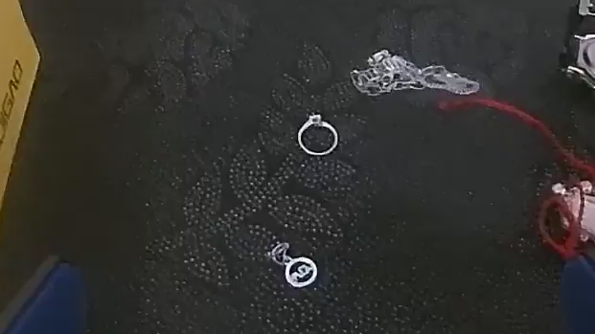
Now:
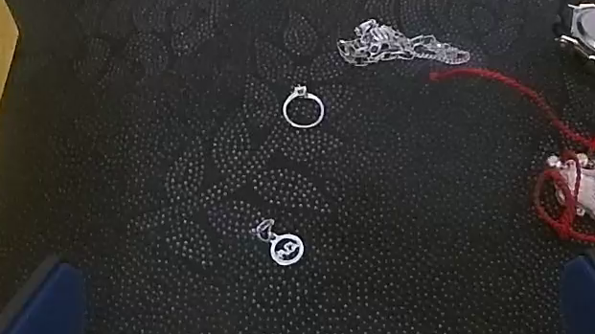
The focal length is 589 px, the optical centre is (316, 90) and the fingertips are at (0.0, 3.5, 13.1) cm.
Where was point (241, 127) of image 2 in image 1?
[257, 154]
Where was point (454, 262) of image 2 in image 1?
[461, 285]
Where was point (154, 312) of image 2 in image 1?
[172, 331]
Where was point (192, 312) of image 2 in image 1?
[208, 331]
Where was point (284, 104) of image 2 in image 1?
[299, 132]
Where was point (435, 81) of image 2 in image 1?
[445, 111]
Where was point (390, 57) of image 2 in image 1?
[402, 87]
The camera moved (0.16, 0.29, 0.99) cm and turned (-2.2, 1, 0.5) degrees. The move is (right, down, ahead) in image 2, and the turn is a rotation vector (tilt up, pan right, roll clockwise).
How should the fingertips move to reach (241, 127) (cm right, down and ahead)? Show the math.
Same point in image 1: (257, 154)
Lens distortion: small
Without the rotation = (257, 154) rotated by (2.2, -1, -0.5) degrees = (247, 132)
Parallax in x = 247 - 241 = 6 px, too small to triangulate
Depth by eye ≈ 26.6 cm
Right of the camera = (x - centre x) × depth / focal length = (241 - 316) × 26.6 / 589 = -3.4 cm
Down from the camera = (y - centre y) × depth / focal length = (127 - 90) × 26.6 / 589 = 1.7 cm
From the fingertips = (right, down, depth) - fingertips = (-3.4, 1.7, 26.6) - (0.0, 3.5, 13.1) = (-3.4, -1.8, 13.5) cm
Is that point where the fingertips would close? no
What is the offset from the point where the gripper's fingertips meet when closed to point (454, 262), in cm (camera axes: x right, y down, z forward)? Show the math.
Same point in image 1: (461, 285)
Lens distortion: too large to triangulate
Depth by eye ≈ 22.5 cm
Right of the camera ≈ 5.5 cm
Down from the camera ≈ 6.9 cm
From the fingertips = (right, down, depth) - fingertips = (5.5, 6.9, 22.5) - (0.0, 3.5, 13.1) = (5.5, 3.4, 9.4) cm
Is that point where the fingertips would close? no
